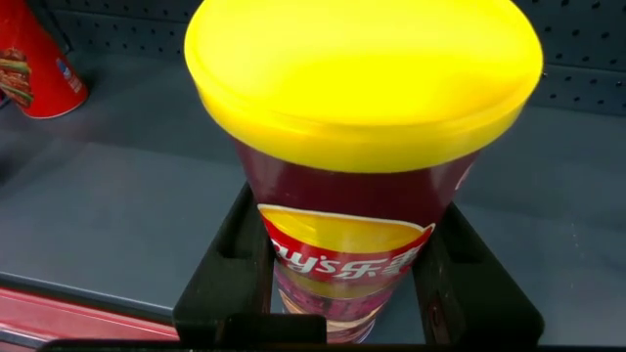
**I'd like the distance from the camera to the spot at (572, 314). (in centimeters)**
23.2 centimeters

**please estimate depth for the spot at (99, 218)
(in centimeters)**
27.1 centimeters

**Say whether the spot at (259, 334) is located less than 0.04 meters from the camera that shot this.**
no

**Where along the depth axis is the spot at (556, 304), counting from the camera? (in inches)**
9.3 inches

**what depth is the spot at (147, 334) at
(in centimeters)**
22.5 centimeters

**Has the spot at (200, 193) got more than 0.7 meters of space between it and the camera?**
no

